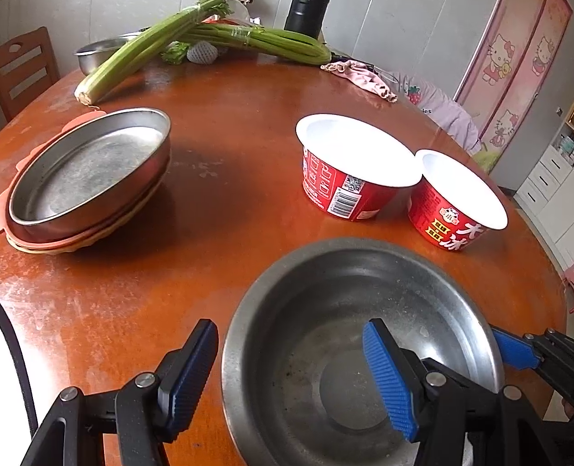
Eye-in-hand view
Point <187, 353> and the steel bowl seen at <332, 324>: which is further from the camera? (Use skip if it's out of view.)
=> The steel bowl seen at <332, 324>
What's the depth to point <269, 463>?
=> 2.9 in
